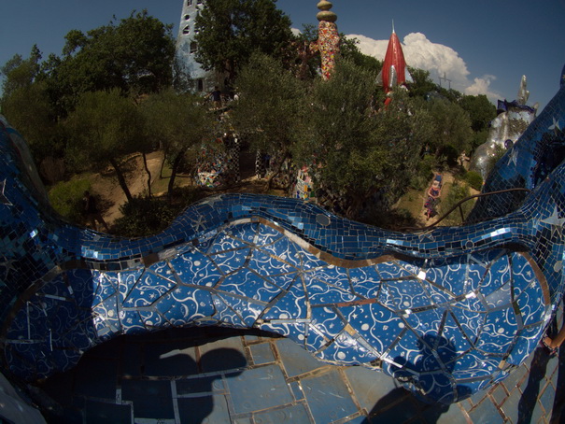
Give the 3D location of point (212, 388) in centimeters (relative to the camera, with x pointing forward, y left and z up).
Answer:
(376, 62, -157)

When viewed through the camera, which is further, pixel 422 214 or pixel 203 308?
pixel 422 214

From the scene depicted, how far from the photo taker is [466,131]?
23.3m

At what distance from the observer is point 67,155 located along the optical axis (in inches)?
454

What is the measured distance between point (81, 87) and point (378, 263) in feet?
68.0

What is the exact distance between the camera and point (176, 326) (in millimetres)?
3771

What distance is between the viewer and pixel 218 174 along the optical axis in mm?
16109

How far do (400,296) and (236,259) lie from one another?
5.32 feet

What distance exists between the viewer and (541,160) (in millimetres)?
5910

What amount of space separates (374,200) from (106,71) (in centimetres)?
1570

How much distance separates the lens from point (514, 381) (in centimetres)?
398

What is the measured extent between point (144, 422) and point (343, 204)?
32.0 ft

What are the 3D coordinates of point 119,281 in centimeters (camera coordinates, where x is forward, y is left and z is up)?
(383, 148, -63)

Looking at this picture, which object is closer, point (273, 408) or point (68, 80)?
point (273, 408)

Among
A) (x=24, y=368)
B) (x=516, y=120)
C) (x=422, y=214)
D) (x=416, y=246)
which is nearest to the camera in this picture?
(x=24, y=368)

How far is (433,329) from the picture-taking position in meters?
3.89

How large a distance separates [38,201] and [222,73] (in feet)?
58.2

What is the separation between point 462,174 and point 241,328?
21.2 meters

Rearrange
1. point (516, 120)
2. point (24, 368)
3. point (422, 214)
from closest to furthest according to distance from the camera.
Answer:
point (24, 368)
point (422, 214)
point (516, 120)

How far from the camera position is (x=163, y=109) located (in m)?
13.0

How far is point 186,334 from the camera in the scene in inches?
171

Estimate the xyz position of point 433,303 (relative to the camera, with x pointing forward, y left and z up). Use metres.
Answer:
(4.05, -1.45, -0.87)

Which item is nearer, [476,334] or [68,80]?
[476,334]
